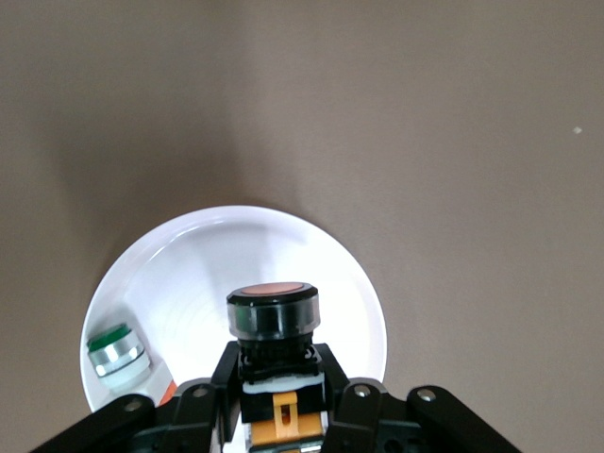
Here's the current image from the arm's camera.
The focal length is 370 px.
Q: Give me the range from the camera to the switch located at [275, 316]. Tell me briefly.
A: From where the picture was taken, the switch located at [275, 316] is about 123 millimetres away.
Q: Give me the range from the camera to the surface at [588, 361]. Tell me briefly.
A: From where the picture was taken, the surface at [588, 361] is about 270 millimetres away.
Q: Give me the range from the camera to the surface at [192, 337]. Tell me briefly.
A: From where the picture was taken, the surface at [192, 337] is about 227 millimetres away.
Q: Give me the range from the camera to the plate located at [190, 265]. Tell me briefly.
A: From where the picture was taken, the plate located at [190, 265] is about 220 millimetres away.
